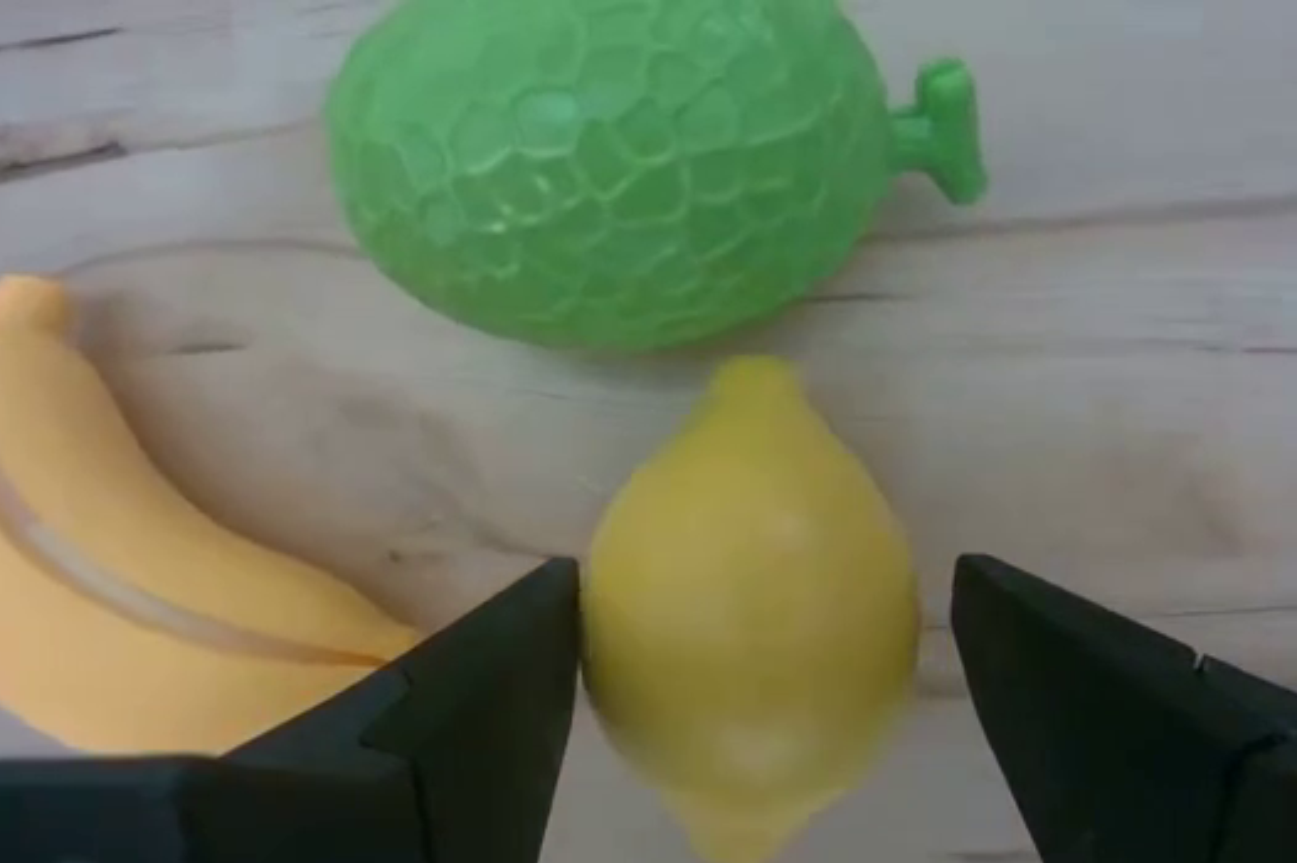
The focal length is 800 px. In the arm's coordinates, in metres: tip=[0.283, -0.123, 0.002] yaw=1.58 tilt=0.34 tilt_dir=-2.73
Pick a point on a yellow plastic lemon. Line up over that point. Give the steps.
Yellow plastic lemon: pixel (748, 595)
Going straight down, the gripper lands at: (773, 584)
Gap right in the image ≈ -0.002 m
Gap up in the image ≈ 0.003 m
Image right, in the arm's axes = (cos(yaw), sin(yaw)) = (cos(1.58), sin(1.58)) = (-0.009, 1.000)
Image up, in the arm's axes = (-sin(yaw), cos(yaw)) = (-1.000, -0.009)
Move = gap right * image right + gap up * image up = -0.002 * (-0.009, 1.000) + 0.003 * (-1.000, -0.009) = (-0.003, -0.002) m
Goal = tip + move = (0.283, -0.123) + (-0.003, -0.002) = (0.280, -0.125) m
Distance to move = sqrt((-0.003)^2 + (-0.002)^2) = 0.004 m
Lined up before moving (within 0.02 m)? 0.004 < 0.02, so yes
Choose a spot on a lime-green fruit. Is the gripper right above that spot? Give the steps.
Lime-green fruit: pixel (622, 159)
Going straight down, the gripper lands at: (773, 584)
Gap right in the image ≈ -0.015 m
Gap up in the image ≈ 0.050 m
Image right, in the arm's axes = (cos(yaw), sin(yaw)) = (cos(1.58), sin(1.58)) = (-0.009, 1.000)
Image up, in the arm's axes = (-sin(yaw), cos(yaw)) = (-1.000, -0.009)
Move = gap right * image right + gap up * image up = -0.015 * (-0.009, 1.000) + 0.050 * (-1.000, -0.009) = (-0.050, -0.015) m
Goal = tip + move = (0.283, -0.123) + (-0.050, -0.015) = (0.233, -0.138) m
Distance to move = sqrt((-0.050)^2 + (-0.015)^2) = 0.052 m
Lined up (within 0.02 m)? 0.052 >= 0.02, so no
